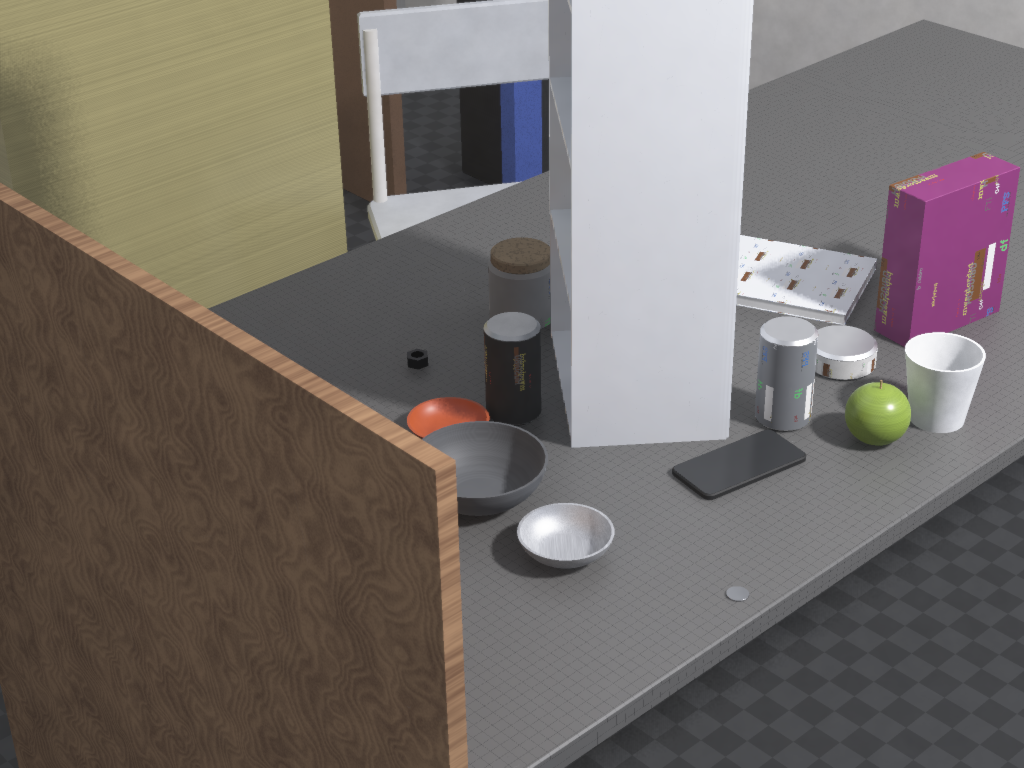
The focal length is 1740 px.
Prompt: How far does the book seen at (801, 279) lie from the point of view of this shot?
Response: Approximately 2.32 m

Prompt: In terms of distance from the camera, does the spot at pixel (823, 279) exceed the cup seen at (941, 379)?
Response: Yep

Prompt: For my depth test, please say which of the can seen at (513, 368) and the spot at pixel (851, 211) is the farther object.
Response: The spot at pixel (851, 211)

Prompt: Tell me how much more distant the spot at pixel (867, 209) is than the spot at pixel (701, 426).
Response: Approximately 0.53 m

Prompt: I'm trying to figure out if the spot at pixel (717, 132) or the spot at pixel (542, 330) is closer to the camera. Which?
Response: The spot at pixel (717, 132)

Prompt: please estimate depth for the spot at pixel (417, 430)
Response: Approximately 2.03 m

